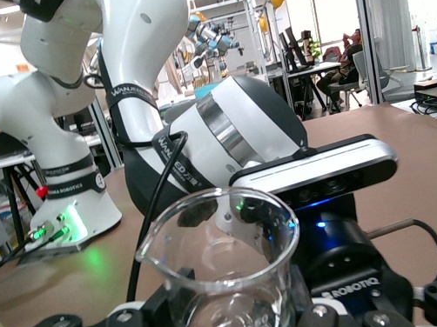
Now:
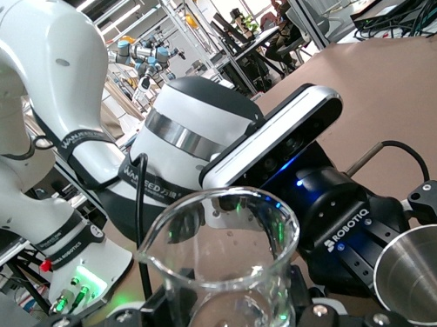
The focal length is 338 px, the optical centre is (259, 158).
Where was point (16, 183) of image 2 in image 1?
[52, 106]
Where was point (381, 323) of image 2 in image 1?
on the gripper
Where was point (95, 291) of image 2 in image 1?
[74, 235]
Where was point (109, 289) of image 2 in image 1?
[87, 239]
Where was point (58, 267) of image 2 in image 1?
[52, 198]
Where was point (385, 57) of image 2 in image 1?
[433, 139]
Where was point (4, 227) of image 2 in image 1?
[23, 141]
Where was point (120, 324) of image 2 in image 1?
on the gripper
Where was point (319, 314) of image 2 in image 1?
on the gripper
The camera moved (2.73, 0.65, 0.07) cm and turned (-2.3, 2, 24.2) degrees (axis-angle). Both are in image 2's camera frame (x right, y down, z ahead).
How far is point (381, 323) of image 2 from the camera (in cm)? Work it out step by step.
Match in image 1: it moves with the camera, so can't triangulate
Depth by eye ~ 10.5 cm
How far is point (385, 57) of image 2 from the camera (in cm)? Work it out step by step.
Match in image 1: (433, 139)
Lens distortion: small
With the camera's turn undone = (433, 139) rotated by (2.3, -2, -24.2) degrees = (394, 59)
Shift in x = 394 - 385 = 9 px, too small to triangulate
Depth by eye ~ 90.9 cm
